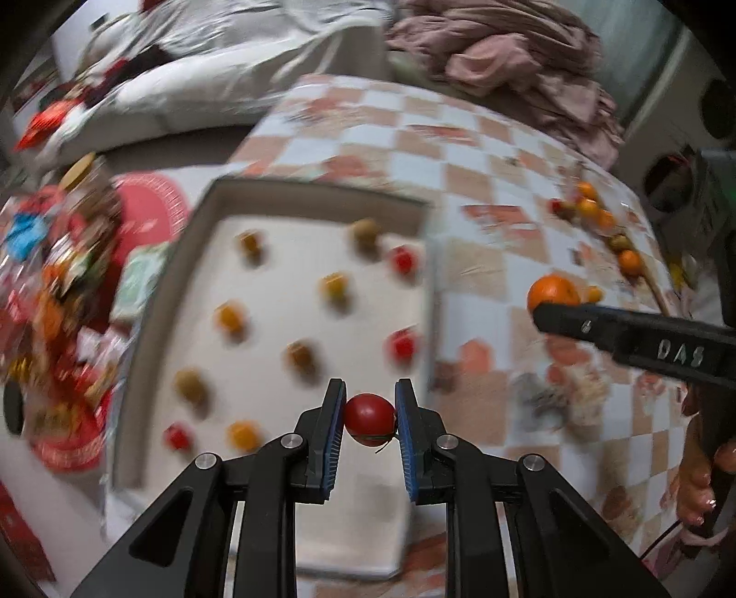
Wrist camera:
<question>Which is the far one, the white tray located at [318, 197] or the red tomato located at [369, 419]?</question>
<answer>white tray</answer>
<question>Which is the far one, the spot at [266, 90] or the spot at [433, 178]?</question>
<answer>spot at [266, 90]</answer>
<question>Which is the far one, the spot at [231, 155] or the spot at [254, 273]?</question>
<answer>spot at [231, 155]</answer>
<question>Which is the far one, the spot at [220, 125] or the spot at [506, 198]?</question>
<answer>spot at [220, 125]</answer>
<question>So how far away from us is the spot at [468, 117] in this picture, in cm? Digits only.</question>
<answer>38.0</answer>
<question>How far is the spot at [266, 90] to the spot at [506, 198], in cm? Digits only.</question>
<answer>97.0</answer>
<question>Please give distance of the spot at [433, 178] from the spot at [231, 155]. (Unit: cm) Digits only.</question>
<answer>116.6</answer>
